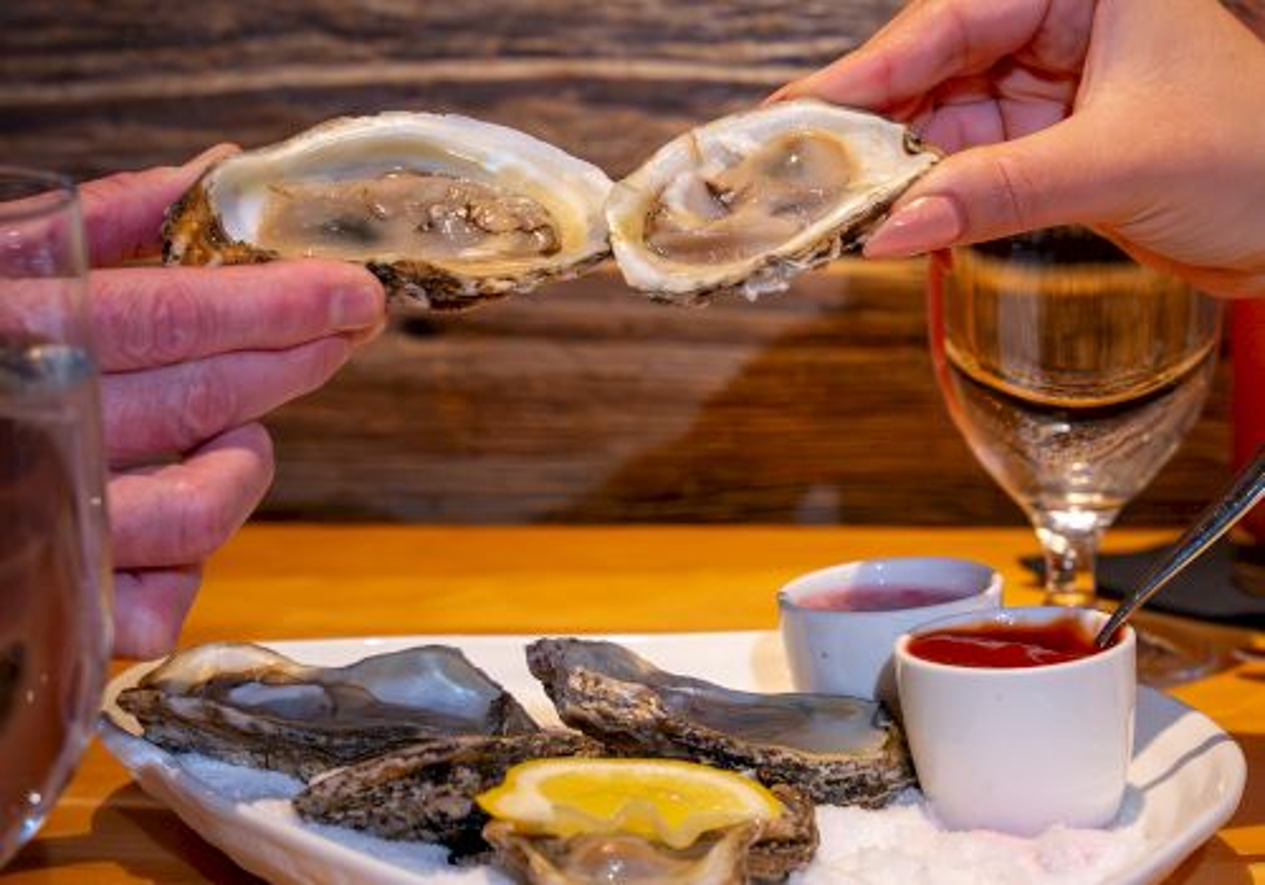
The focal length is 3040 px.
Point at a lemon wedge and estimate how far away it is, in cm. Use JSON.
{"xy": [626, 797], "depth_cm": 63.6}
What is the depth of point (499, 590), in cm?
94.0
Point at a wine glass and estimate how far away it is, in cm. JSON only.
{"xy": [1071, 390], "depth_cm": 82.0}
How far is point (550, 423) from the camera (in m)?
1.097
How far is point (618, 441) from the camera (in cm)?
109.9
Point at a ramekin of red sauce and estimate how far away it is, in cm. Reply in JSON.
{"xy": [1018, 716], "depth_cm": 65.6}
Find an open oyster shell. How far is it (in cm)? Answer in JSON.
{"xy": [403, 208], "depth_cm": 76.2}
